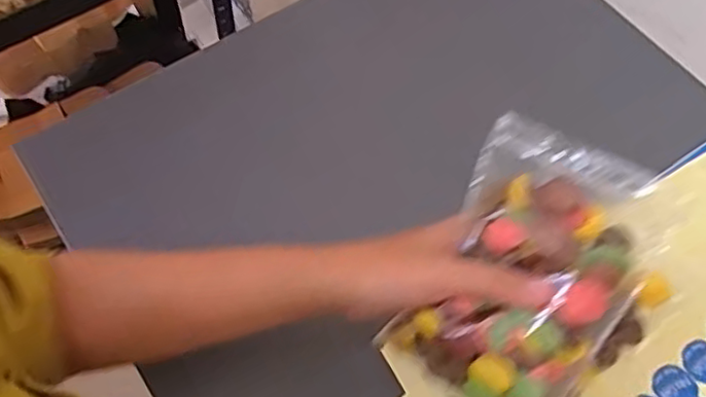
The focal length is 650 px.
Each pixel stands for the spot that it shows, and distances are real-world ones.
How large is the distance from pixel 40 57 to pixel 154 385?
3.858ft

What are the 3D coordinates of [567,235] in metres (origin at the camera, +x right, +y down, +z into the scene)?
(0.104, 0.018, 0.322)

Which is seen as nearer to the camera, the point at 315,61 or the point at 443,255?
the point at 443,255

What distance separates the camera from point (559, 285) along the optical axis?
1.036 ft

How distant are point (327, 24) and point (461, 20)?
164 mm

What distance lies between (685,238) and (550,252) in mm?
226

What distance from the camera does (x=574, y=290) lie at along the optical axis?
316 mm

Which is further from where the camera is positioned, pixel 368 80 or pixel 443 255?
pixel 368 80

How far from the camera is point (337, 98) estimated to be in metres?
0.76

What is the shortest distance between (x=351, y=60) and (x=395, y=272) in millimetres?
448

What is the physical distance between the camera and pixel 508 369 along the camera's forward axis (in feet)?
1.06

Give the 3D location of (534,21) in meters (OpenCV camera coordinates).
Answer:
(0.212, -0.209, 0.771)

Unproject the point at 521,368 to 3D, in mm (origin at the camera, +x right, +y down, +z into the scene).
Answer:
(81, 82, 321)

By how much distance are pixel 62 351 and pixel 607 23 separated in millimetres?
688

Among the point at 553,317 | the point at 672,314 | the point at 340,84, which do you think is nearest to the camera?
the point at 553,317

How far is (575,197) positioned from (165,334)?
0.22 meters

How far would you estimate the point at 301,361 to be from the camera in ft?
1.58

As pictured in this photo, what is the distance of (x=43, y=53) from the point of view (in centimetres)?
140.5

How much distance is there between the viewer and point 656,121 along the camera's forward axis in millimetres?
821

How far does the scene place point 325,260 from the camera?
34.3cm

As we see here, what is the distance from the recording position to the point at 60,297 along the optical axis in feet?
1.06

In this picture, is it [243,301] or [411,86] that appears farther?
[411,86]

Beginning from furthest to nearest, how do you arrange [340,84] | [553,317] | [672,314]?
[340,84] → [672,314] → [553,317]
